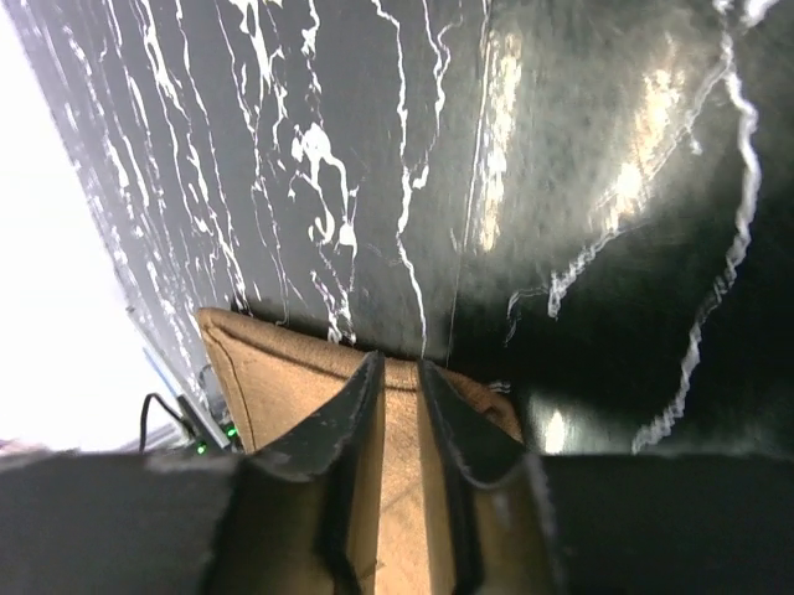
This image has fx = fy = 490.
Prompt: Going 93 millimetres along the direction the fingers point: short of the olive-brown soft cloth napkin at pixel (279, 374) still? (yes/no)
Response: no

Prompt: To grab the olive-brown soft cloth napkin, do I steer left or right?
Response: left

